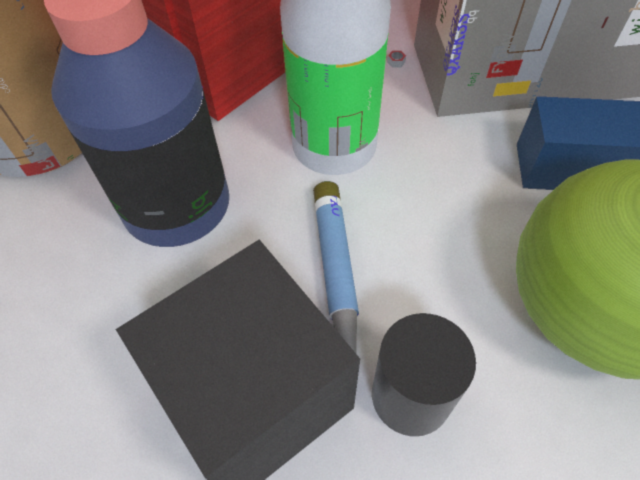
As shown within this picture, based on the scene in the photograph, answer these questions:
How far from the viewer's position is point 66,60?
189mm

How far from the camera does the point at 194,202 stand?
242 mm

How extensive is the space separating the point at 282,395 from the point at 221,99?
0.184 metres

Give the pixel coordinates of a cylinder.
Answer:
[421,373]

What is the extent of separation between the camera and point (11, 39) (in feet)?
0.741

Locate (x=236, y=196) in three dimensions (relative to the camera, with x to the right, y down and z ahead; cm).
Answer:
(-4.3, -2.2, 27.7)

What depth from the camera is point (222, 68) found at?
0.919ft

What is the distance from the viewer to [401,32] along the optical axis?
34.6 centimetres

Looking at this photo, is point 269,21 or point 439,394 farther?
point 269,21

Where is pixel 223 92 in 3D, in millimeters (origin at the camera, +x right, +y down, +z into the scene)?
(-52, -79, 291)

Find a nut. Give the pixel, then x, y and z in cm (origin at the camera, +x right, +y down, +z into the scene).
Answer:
[394,58], at (4.6, -11.1, 33.2)

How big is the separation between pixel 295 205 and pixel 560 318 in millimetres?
135

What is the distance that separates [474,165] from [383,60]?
82mm

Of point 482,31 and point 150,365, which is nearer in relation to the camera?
point 150,365

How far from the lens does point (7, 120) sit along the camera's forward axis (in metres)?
0.249

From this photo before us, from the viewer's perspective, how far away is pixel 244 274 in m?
0.187

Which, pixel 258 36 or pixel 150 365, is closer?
pixel 150 365

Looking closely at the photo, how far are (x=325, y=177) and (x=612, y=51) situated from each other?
16.1 cm

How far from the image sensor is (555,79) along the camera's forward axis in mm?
290
